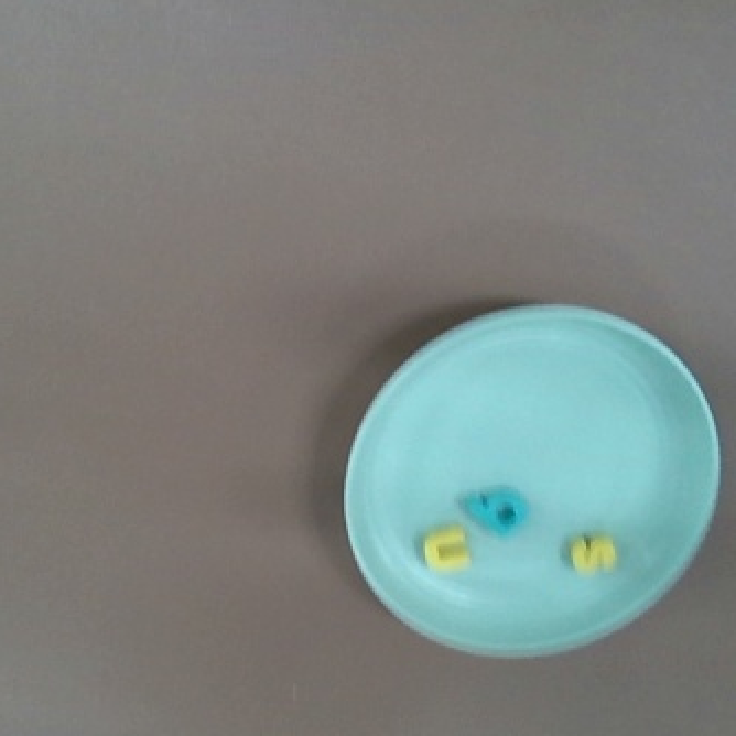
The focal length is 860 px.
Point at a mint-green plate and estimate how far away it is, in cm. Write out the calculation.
Location: (558, 404)
Edges: (347, 481), (717, 481)
Apparent size = 717 - 347 = 370 px
Actual size ≈ 19.7 cm
Distance = focal length * actual size / apparent size = 860 * 19.7 / 370 = 45.8 cm
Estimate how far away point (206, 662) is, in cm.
51.4
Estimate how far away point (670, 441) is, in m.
0.455
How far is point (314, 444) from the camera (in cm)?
46.2
